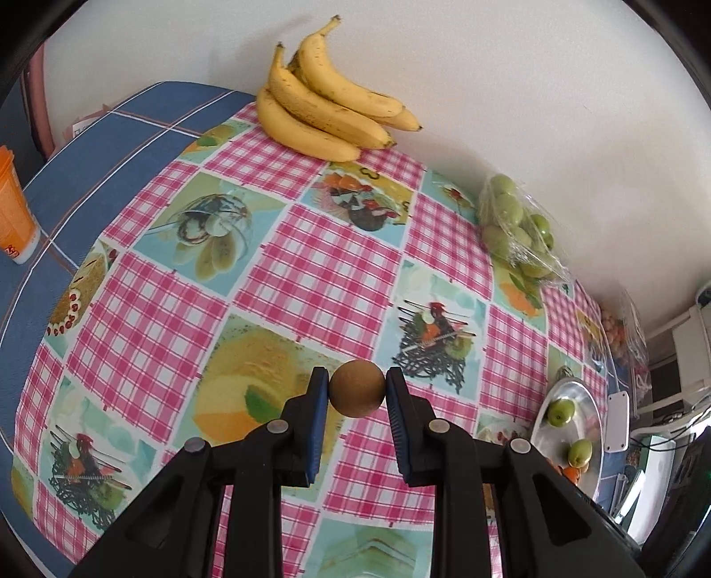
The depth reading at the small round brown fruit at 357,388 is 11.0 cm.
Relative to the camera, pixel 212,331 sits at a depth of 19.1 cm.
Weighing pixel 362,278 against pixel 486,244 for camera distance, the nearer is pixel 362,278.
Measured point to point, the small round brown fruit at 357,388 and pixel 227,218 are 21.0 cm apart.
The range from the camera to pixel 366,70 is 28.1 cm.
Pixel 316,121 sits 27.3 cm from the camera.
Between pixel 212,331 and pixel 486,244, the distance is 33.5 cm.
